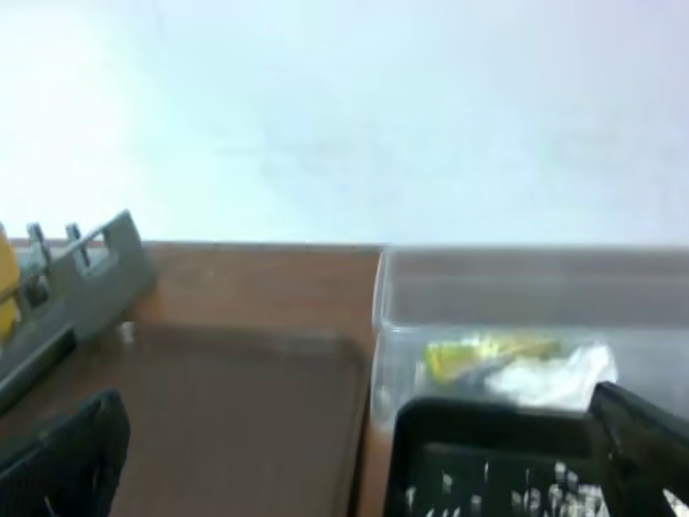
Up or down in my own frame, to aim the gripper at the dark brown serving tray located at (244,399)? Down.
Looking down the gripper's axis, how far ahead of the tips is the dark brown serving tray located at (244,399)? ~0.247 meters.
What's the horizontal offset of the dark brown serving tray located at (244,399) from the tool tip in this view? Left by 0.092 meters.
